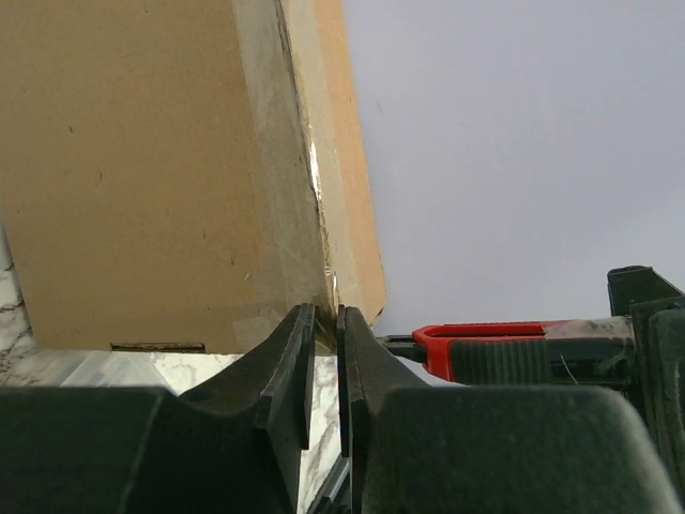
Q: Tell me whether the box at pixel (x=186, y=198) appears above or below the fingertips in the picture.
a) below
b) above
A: b
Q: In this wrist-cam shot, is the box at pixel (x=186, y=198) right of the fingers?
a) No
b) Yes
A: a
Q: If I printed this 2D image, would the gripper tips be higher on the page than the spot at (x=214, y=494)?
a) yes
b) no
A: a
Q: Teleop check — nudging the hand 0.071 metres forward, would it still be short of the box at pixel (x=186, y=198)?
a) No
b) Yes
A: a
